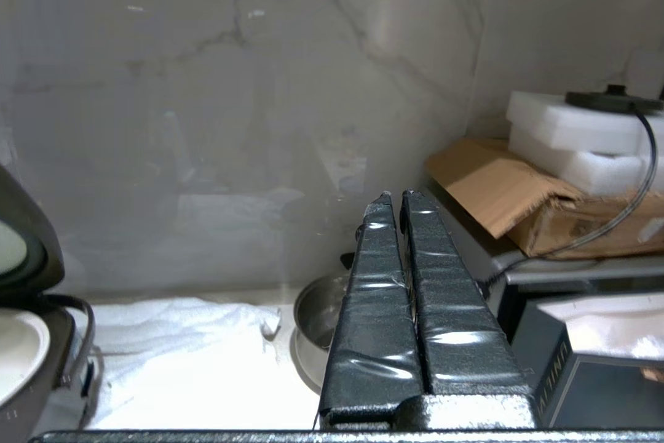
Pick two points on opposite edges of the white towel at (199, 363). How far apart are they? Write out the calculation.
Physical size ~ 28.3 cm
Edge pixels: (102, 363), (276, 363)
Size in the image = 276 - 102 = 174 px
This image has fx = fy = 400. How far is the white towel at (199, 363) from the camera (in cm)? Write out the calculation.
Distance = focal length * physical size / size in the image = 400 * 28.3 / 174 = 65.1 cm
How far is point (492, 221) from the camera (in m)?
0.550
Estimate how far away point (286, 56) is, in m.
0.656
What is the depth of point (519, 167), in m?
0.606
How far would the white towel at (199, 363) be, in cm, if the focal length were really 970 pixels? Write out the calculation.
Distance = focal length * physical size / size in the image = 970 * 28.3 / 174 = 157.8 cm
